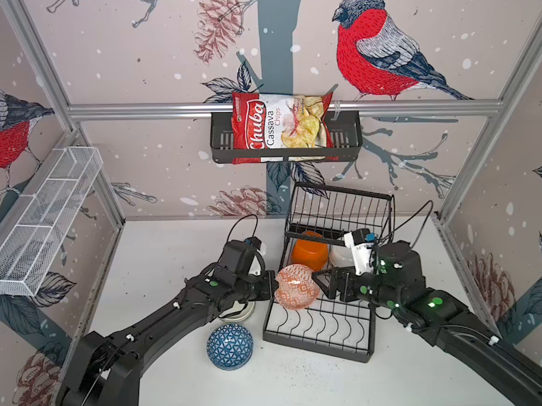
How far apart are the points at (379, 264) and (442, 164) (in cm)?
68.9
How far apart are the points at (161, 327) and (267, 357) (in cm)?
46.1
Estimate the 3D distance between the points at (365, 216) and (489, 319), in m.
0.50
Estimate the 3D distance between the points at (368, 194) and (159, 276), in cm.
68.2
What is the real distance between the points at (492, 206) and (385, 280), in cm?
63.3
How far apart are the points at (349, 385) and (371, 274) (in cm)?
35.0
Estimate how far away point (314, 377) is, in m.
0.87
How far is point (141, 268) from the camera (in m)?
1.09
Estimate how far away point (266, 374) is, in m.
0.88
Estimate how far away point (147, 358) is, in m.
0.47
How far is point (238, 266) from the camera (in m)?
0.67
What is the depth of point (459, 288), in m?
1.06
